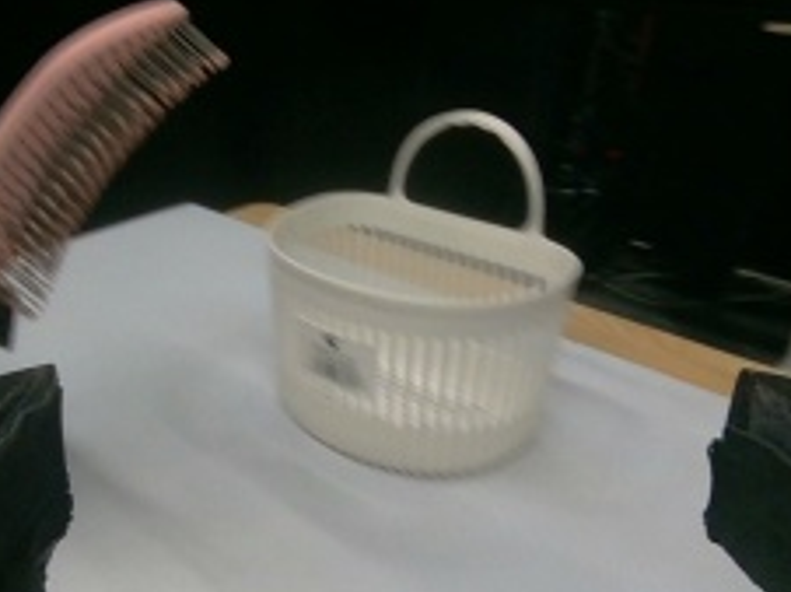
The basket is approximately 0.14 m in width.
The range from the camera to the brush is 0.25 m.
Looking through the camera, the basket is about 0.34 m away.
